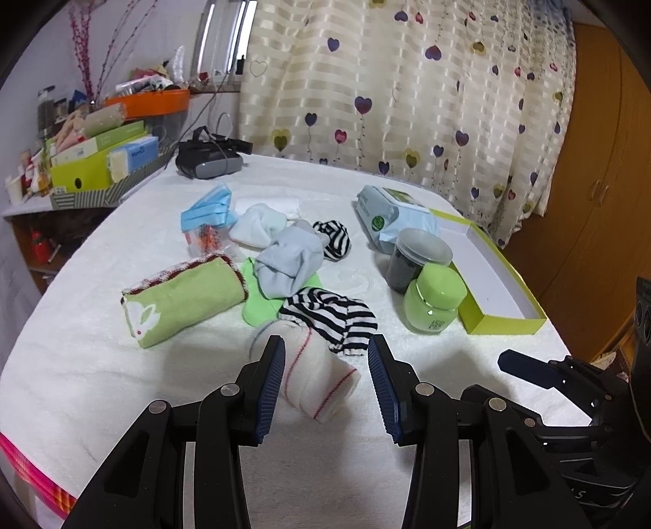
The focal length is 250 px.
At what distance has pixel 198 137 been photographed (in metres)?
0.41

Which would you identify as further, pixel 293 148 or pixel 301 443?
pixel 293 148

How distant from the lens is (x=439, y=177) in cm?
85.4

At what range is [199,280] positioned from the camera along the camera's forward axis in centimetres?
19.5

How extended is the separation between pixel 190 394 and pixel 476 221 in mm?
1180

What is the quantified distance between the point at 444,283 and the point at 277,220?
19.6 centimetres

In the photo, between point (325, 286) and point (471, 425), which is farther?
point (325, 286)

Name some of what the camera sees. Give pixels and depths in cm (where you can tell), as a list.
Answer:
- white table cover [101,391]
- folded green towel [182,297]: 18.3 cm
- striped sock ball [335,240]
- wipes pack [386,212]: 33.3 cm
- headset [207,163]: 41.9 cm
- light blue sock [288,261]: 22.6 cm

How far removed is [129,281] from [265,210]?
0.18 m

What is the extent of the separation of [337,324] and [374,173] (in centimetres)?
75.0

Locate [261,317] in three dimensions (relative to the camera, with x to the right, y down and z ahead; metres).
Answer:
(-0.056, 0.036, 0.216)

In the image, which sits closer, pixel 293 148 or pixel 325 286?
pixel 325 286

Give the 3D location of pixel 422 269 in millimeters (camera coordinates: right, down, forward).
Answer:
(95, -7, 232)

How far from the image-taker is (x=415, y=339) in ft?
0.77

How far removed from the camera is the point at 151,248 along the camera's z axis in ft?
0.84

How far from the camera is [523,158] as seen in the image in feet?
2.41

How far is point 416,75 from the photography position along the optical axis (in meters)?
0.59

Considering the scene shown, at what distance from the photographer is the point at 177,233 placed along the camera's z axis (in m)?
0.29
